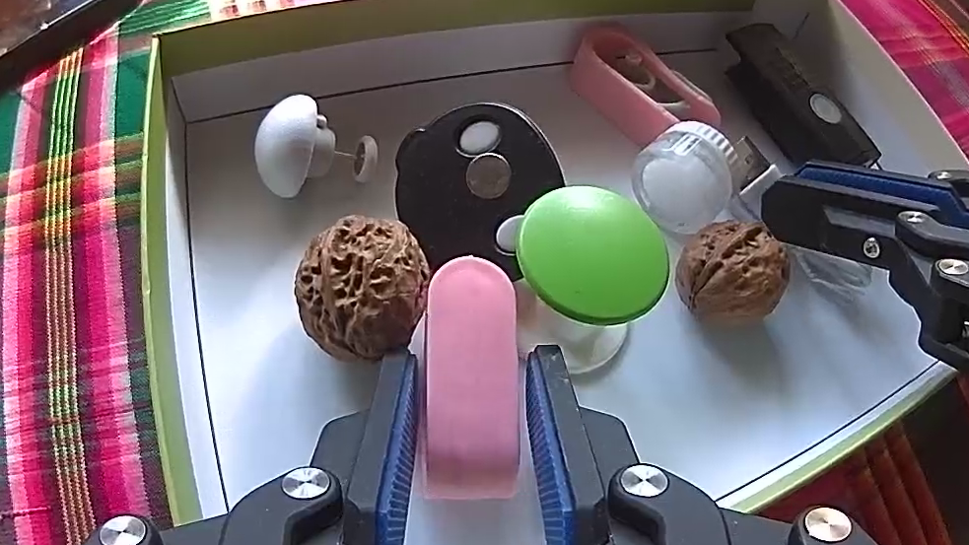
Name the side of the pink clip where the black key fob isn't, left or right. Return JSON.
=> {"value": "right"}
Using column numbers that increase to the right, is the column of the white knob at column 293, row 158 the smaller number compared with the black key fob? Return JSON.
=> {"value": "yes"}
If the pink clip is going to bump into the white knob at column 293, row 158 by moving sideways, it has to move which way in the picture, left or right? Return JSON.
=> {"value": "left"}
